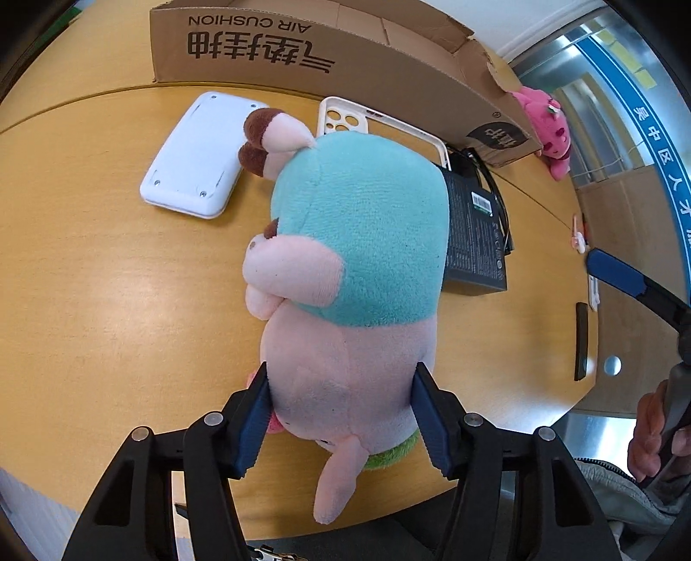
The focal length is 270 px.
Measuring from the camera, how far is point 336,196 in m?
0.094

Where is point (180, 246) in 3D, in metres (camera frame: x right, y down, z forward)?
(-0.110, -0.034, 0.154)

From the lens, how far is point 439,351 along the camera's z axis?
222mm

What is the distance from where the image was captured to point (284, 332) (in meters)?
0.103

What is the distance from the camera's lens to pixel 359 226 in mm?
96

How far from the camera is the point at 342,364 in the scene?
96 mm

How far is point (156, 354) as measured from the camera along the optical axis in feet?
0.459

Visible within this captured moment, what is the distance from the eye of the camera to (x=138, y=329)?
0.449 feet

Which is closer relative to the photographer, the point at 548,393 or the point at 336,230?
the point at 336,230

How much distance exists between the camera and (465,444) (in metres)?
0.065

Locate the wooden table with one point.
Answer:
[108,302]

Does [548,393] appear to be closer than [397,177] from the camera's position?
No

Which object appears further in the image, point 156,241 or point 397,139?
point 397,139

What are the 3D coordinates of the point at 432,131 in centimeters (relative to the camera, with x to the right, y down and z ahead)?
(10.3, -18.9, 24.9)

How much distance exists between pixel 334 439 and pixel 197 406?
4.08 inches

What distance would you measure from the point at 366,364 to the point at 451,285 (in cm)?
15.9

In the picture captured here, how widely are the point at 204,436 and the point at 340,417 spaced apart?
0.175 feet

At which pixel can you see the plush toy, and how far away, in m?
(346,268), 0.096 m

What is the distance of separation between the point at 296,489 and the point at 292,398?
125 mm
